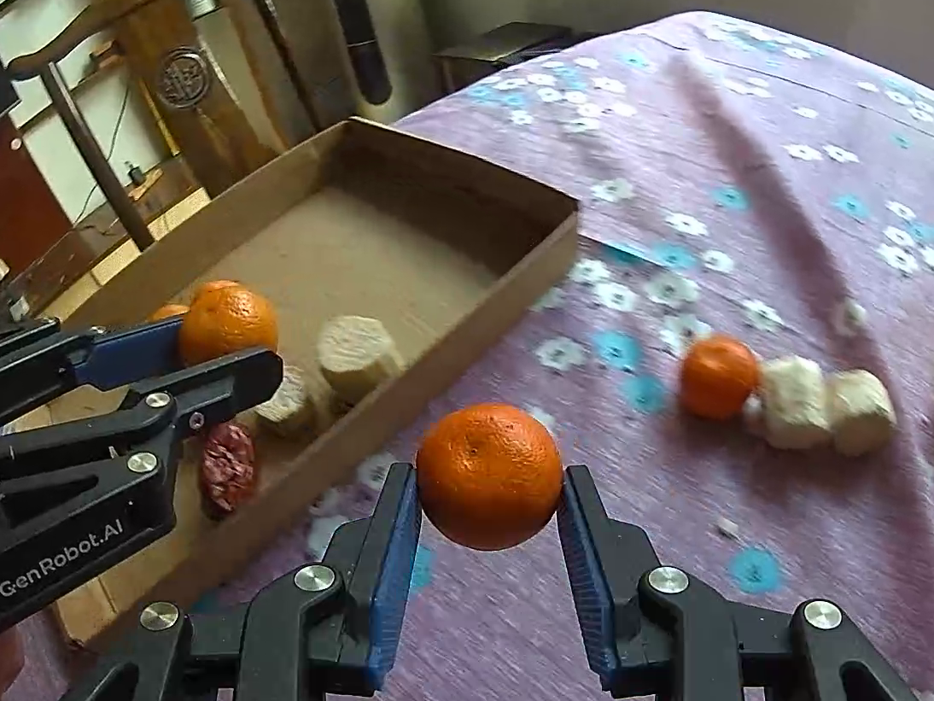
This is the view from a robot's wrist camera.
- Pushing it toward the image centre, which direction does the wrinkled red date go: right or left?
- Right
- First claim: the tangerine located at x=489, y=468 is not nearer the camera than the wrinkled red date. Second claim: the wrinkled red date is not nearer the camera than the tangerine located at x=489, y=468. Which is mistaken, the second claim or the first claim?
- The first claim
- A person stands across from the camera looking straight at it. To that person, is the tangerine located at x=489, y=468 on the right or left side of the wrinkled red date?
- Left
